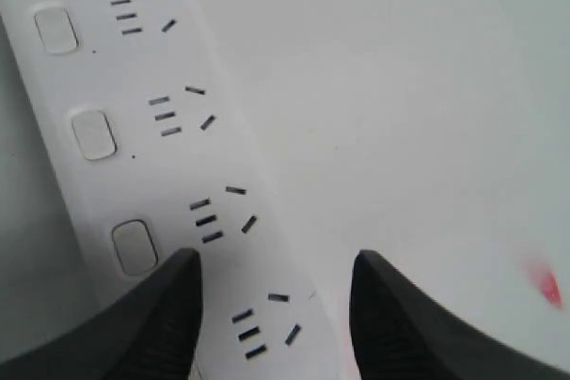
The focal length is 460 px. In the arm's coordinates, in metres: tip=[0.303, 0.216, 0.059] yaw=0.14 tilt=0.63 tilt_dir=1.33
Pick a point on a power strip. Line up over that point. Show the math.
Power strip: pixel (154, 159)
Spot straight below the gripper: (241, 299)
Gap right in the image: about -0.033 m
Gap up in the image: about 0.048 m
Image right, in the arm's axes = (cos(yaw), sin(yaw)) = (cos(0.14), sin(0.14)) = (0.990, 0.140)
Image up, in the arm's axes = (-sin(yaw), cos(yaw)) = (-0.140, 0.990)
Move = gap right * image right + gap up * image up = -0.033 * (0.990, 0.140) + 0.048 * (-0.140, 0.990) = (-0.039, 0.043) m
Target = tip + move = (0.303, 0.216) + (-0.039, 0.043) = (0.264, 0.259) m
Distance to move = sqrt((-0.039)^2 + 0.043^2) = 0.058 m
Lined up already (within 0.02 m)? 0.058 >= 0.02, so no
